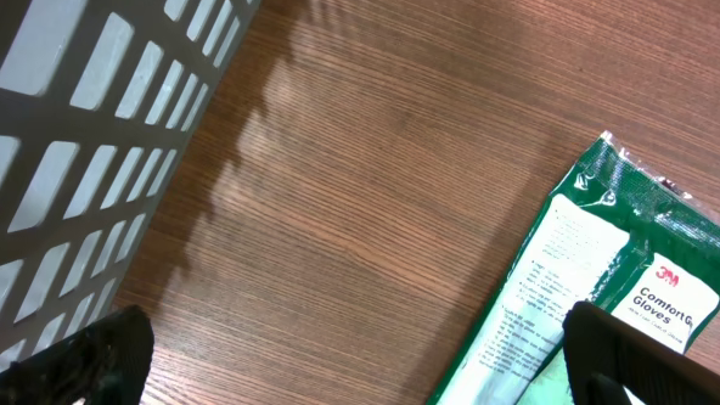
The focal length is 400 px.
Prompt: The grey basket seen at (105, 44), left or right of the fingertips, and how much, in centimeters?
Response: left 6.6

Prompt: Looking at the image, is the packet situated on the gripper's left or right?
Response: right

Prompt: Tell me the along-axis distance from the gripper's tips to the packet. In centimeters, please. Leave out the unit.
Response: 13.1

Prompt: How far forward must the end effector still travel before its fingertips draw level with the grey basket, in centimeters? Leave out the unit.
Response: 3.8

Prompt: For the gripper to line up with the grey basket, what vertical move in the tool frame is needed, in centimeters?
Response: up 6.1

